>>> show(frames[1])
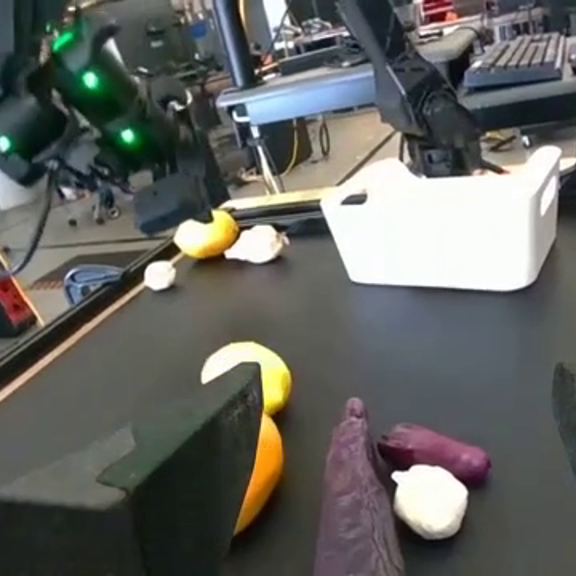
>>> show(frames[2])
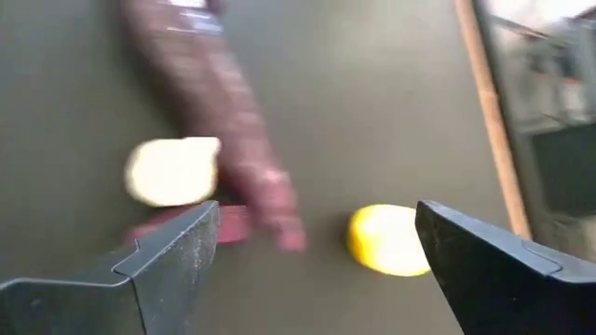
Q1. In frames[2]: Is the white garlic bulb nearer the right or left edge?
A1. left

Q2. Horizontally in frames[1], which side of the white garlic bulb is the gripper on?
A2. left

